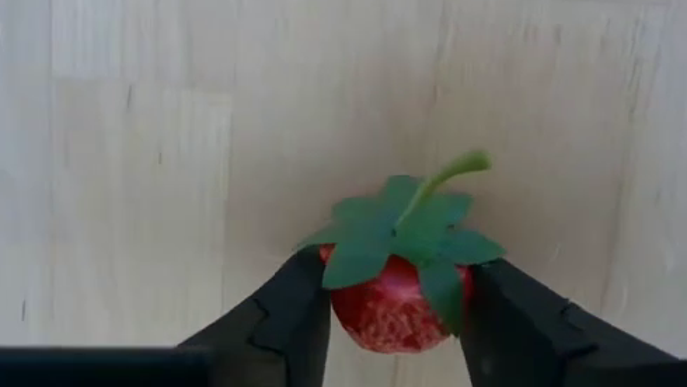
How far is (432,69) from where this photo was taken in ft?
0.31

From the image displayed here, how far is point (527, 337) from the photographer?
2.53 inches

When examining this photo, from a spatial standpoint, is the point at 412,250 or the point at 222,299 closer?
the point at 412,250

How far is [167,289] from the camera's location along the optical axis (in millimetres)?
110

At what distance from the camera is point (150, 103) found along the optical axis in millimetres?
103

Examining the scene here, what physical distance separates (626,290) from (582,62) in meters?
0.05

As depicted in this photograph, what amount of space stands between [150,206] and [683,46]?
0.12 m

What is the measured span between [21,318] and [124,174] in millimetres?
48

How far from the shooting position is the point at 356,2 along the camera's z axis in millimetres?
95

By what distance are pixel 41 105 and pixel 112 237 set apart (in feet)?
0.11

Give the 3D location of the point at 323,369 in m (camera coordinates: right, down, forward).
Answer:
(-0.004, 0.035, 0.091)

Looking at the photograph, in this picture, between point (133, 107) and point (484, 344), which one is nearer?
point (484, 344)

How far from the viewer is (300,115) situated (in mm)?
100

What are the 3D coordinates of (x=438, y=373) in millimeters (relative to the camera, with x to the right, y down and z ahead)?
(22, 42, 107)

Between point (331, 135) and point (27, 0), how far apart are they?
0.08 metres

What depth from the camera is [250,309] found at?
0.07m

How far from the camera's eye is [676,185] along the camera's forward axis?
9.5 cm

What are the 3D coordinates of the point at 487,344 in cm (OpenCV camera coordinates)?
(2.4, 2.5, 7.6)

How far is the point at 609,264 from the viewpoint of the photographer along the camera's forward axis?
0.324 ft

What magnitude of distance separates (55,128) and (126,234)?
0.098 feet
